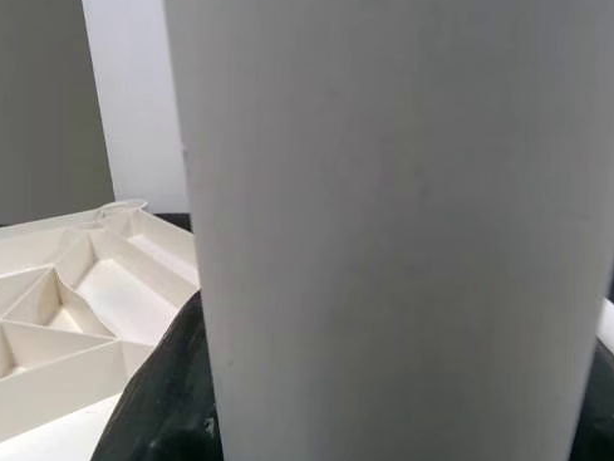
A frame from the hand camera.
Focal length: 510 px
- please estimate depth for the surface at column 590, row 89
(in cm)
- 4.7 centimetres
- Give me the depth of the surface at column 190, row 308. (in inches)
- 3.2 inches
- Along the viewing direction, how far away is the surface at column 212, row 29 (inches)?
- 1.9 inches
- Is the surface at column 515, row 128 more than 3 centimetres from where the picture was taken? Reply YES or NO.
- YES
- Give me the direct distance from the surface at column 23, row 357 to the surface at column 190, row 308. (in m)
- 0.279 metres
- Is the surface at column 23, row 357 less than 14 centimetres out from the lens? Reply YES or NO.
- NO
